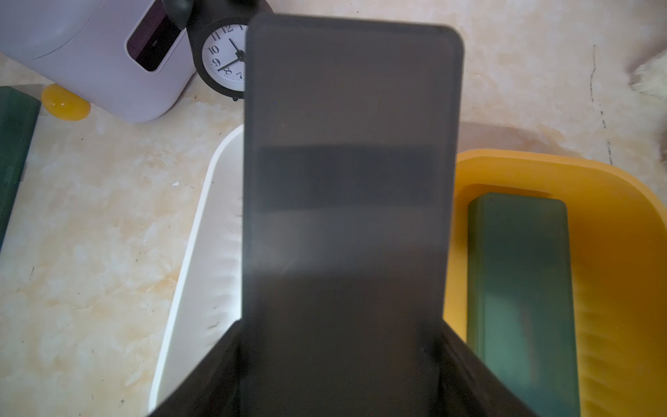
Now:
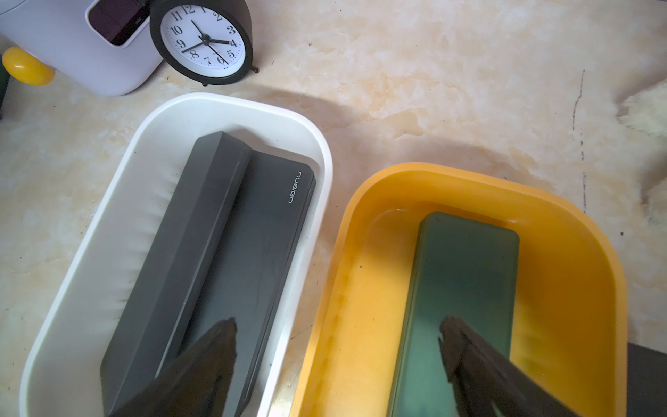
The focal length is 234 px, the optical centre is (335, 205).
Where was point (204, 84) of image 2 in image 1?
[235, 99]
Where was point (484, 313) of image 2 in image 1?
[545, 278]
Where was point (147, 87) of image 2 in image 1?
[175, 108]
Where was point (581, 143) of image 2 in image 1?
[601, 113]
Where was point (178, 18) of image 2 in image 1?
[217, 38]
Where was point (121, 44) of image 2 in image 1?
[154, 69]
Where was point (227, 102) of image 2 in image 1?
hidden
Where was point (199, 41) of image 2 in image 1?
[235, 57]
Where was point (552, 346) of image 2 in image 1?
[610, 297]
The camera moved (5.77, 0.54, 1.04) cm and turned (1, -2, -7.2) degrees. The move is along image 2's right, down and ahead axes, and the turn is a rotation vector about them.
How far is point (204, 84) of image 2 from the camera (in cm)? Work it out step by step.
Same point in image 1: (235, 99)
Lens distortion: small, but non-square pixels can throw off triangulation
Depth by eye ≈ 26.9 cm
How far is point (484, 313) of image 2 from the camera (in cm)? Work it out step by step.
Same point in image 1: (545, 278)
Lens distortion: small
With the camera's turn undone = (545, 278) rotated by (-1, 2, 7.2) degrees = (550, 312)
Parallax in x = 550 - 484 = 66 px
Pixels from centre = 550 - 335 = 215 px
Depth = (focal length × move right - pixels from centre × move ahead) / parallax = (234 × 5.77 - 215 × 1.04) / 66 = (1350.18 - 223.6) / 66 = 1126.58 / 66 = 17.1 cm
